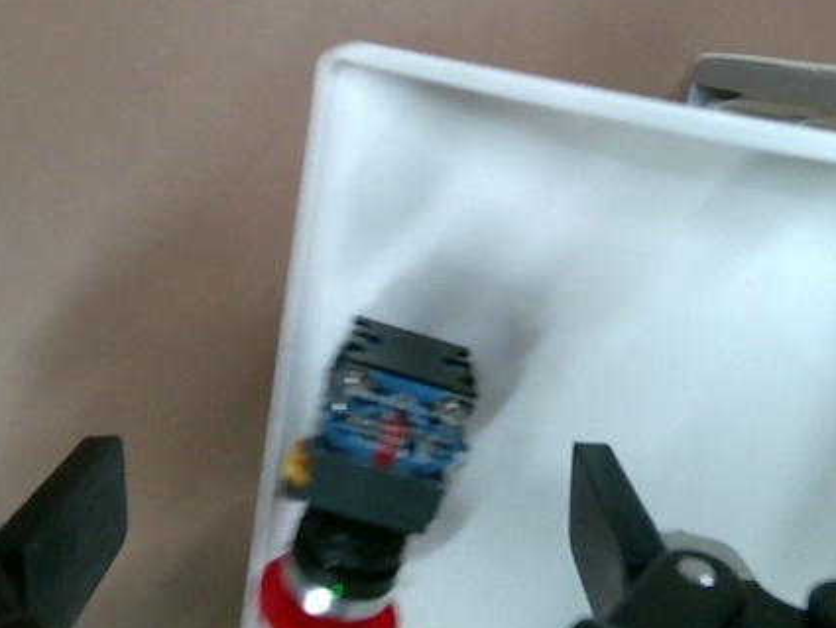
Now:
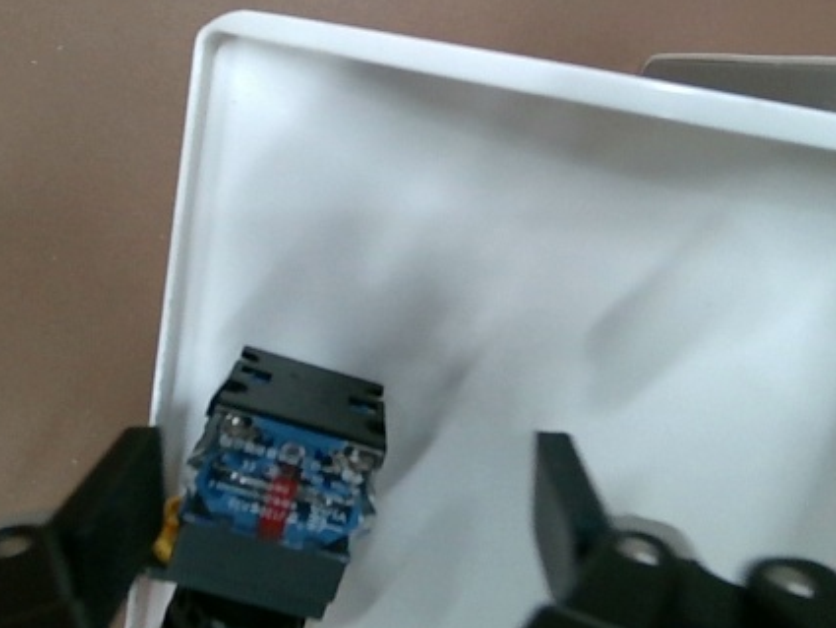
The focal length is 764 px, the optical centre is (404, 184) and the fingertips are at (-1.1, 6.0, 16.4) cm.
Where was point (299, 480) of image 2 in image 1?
[407, 423]
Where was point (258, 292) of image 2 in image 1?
[368, 272]
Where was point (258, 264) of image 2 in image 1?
[368, 249]
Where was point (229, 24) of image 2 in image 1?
[348, 53]
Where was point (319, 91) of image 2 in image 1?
[420, 107]
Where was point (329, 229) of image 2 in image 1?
[424, 219]
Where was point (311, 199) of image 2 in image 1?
[412, 195]
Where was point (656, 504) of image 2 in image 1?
[703, 450]
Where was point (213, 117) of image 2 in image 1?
[333, 126]
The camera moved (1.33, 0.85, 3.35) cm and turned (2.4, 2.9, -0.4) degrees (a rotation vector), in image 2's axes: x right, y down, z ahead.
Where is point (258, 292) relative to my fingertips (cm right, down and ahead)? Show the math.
Same point in image 1: (368, 272)
Lens distortion: small
Without the rotation = (368, 272) rotated by (-2.4, -2.9, 0.4) degrees = (328, 305)
Disparity in x = 328 - 258 = 70 px
Pixels from centre = 328 - 404 = -76 px
Depth = (focal length · move right - pixels from centre · move ahead) / disparity = (764 · 1.33 - (-76) · 3.35) / 70 = (1016.12 - (-254.6)) / 70 = 1270.72 / 70 = 18.2 cm
Right of the camera = (x - centre x) · depth / focal length = (258 - 404) · 18.2 / 764 = -3.5 cm
Down from the camera = (y - centre y) · depth / focal length = (292 - 184) · 18.2 / 764 = 2.6 cm
Offset = (right, down, depth) - fingertips = (-3.5, 2.6, 18.2) - (-1.1, 6.0, 16.4) = (-2.4, -3.4, 1.8) cm
Is that point where the fingertips would close? no
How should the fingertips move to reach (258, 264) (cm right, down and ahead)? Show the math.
Same point in image 1: (368, 249)
Lens distortion: small
Without the rotation = (368, 249) rotated by (-2.4, -2.9, 0.4) degrees = (328, 281)
Disparity in x = 328 - 258 = 70 px
Pixels from centre = 328 - 404 = -76 px
Depth = (focal length · move right - pixels from centre · move ahead) / disparity = (764 · 1.33 - (-76) · 3.35) / 70 = (1016.12 - (-254.6)) / 70 = 1270.72 / 70 = 18.2 cm
Right of the camera = (x - centre x) · depth / focal length = (258 - 404) · 18.2 / 764 = -3.5 cm
Down from the camera = (y - centre y) · depth / focal length = (264 - 184) · 18.2 / 764 = 1.9 cm
Offset = (right, down, depth) - fingertips = (-3.5, 1.9, 18.2) - (-1.1, 6.0, 16.4) = (-2.4, -4.1, 1.8) cm
Is that point where the fingertips would close? no
